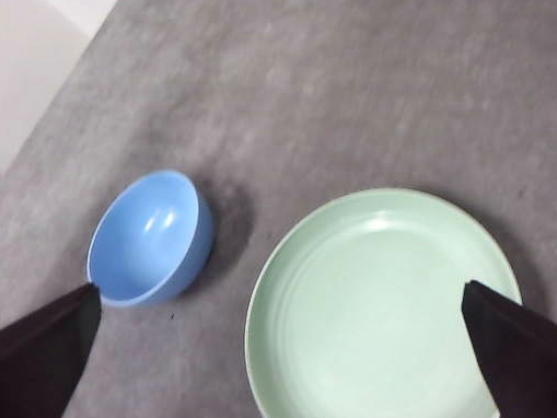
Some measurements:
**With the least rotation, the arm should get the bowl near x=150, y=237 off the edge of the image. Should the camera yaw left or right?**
Right.

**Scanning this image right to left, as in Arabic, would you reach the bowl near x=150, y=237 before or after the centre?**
After.

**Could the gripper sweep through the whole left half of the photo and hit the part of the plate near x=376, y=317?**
No.

